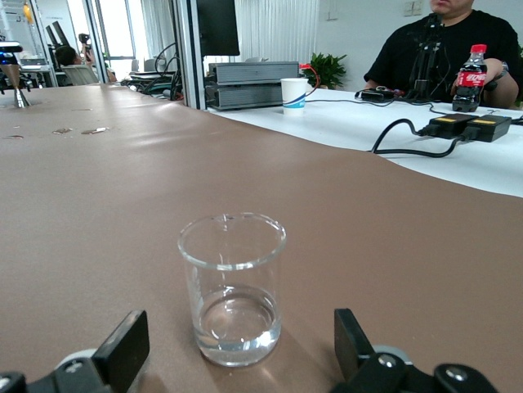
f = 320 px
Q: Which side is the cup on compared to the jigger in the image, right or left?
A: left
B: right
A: B
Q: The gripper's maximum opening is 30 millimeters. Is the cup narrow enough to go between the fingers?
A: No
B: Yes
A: A
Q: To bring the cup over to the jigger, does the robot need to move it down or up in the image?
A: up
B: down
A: A
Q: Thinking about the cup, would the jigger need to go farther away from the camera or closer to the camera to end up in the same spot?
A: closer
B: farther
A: A
